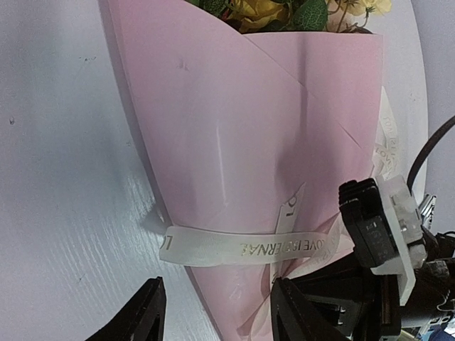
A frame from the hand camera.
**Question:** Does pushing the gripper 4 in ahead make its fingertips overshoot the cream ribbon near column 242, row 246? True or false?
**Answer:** true

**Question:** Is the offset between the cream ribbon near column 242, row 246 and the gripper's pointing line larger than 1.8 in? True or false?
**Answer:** false

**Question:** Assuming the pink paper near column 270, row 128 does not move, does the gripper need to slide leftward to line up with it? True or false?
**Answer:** false

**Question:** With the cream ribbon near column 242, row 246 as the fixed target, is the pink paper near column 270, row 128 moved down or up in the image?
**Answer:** down

